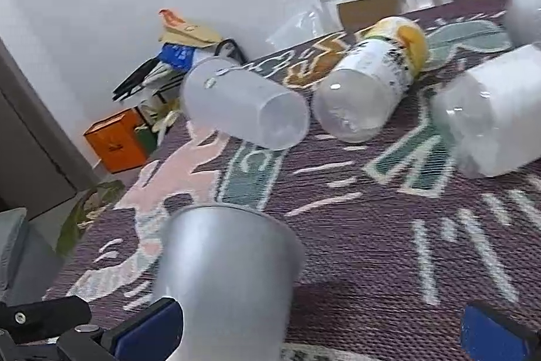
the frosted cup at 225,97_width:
6.4cm.
